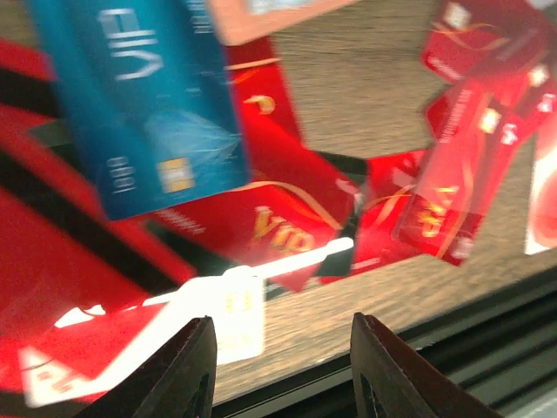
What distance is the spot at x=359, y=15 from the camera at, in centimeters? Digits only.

13.6

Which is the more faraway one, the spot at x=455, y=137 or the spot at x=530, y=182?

spot at x=530, y=182

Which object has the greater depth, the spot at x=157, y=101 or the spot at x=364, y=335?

spot at x=157, y=101

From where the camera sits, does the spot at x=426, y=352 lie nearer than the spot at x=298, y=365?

no

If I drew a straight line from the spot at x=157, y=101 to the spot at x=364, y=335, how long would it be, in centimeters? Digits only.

9.5

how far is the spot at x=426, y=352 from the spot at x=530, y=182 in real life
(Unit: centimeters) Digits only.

11.5

